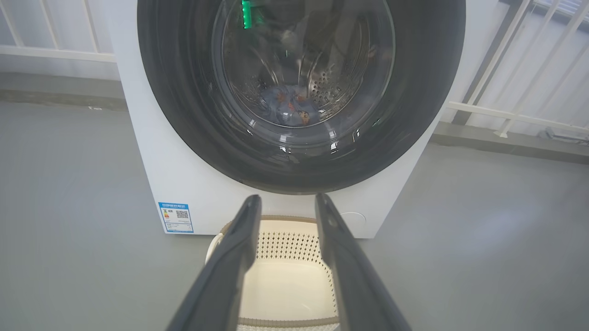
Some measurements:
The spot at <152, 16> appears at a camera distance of 0.29 m.
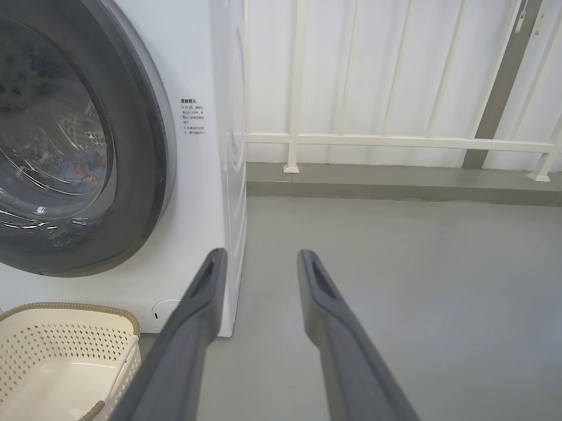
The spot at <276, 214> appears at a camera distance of 1.09 m.
